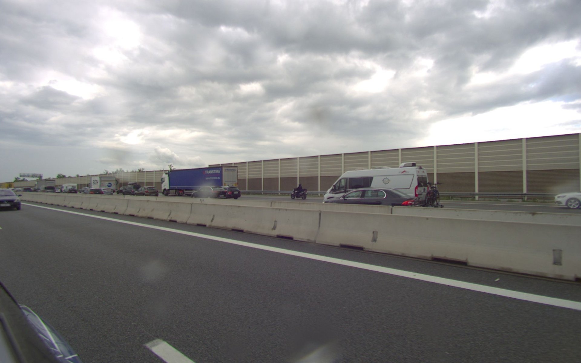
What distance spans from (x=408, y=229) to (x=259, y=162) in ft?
157

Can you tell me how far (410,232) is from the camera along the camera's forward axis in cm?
610

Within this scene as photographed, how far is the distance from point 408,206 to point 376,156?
2763cm

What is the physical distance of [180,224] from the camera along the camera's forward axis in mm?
11532

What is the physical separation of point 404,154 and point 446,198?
72.3 feet

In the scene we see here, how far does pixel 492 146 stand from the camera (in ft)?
101

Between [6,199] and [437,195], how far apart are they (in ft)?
94.2

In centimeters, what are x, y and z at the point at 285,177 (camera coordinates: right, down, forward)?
(-7, -52, 4911)

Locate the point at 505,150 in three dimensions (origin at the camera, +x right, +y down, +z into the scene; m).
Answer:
(21.73, -2.92, 29.83)

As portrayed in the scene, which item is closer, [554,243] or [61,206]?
[554,243]

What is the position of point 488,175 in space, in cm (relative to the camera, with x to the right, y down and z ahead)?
(2059, -44, 3063)

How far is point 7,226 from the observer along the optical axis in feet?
39.6

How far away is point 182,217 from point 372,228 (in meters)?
7.91

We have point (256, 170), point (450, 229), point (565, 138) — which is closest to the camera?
point (450, 229)

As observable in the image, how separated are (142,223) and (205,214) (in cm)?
338

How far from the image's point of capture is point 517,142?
29207 mm

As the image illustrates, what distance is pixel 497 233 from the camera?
517 cm

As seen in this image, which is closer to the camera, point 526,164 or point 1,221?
point 1,221

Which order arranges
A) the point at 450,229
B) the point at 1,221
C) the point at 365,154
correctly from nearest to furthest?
the point at 450,229, the point at 1,221, the point at 365,154

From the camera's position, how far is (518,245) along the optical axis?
4.98 m

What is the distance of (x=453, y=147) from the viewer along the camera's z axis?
1303 inches

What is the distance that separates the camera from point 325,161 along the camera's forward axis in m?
44.1

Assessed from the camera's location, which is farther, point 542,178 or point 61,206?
point 542,178
